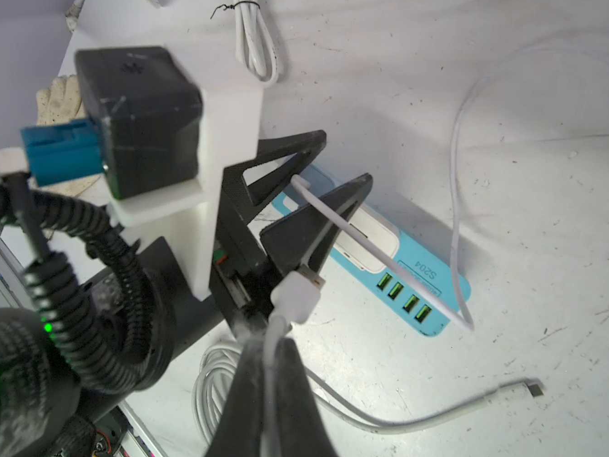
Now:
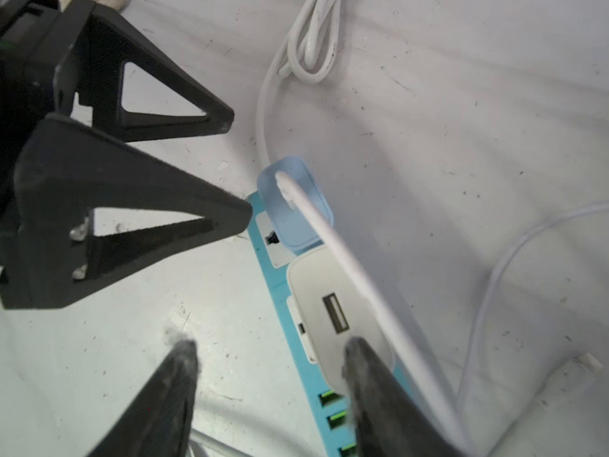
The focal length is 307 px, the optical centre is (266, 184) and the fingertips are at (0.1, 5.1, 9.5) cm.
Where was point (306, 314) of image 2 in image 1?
[344, 245]
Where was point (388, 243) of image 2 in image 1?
[378, 167]
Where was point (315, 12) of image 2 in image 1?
[247, 34]
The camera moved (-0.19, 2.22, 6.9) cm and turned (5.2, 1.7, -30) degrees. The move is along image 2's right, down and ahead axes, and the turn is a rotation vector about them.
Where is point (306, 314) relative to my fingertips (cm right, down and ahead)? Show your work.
Match in image 1: (344, 245)
Lens distortion: small, but non-square pixels can throw off triangulation
Depth ≈ 12.8 cm
Right of the camera ≈ 1.7 cm
Down from the camera ≈ 5.0 cm
From the fingertips = (right, down, depth) - fingertips = (1.7, 5.0, 12.8) - (0.1, 5.1, 9.5) = (1.6, -0.1, 3.3) cm
Would the fingertips close on that exact spot? no
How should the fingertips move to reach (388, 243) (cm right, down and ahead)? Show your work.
Match in image 1: (378, 167)
Lens distortion: small
Corrected for the turn = (378, 167) rotated by (-5.2, -1.7, 30) degrees = (355, 249)
Disparity in x = 355 - 388 = -33 px
Pixels from centre = 355 - 266 = 89 px
Depth = (focal length × move right - pixels from centre × move ahead) / disparity = (307 × (-0.19) - 89 × 6.9) / (-33) = (-58.33 - 614.1) / (-33) = -672.43 / (-33) = 20.4 cm
Right of the camera ≈ 8.1 cm
Down from the camera ≈ 3.6 cm
From the fingertips = (right, down, depth) - fingertips = (8.1, 3.6, 20.4) - (0.1, 5.1, 9.5) = (8.0, -1.5, 10.9) cm
Would the fingertips close on that exact spot? no
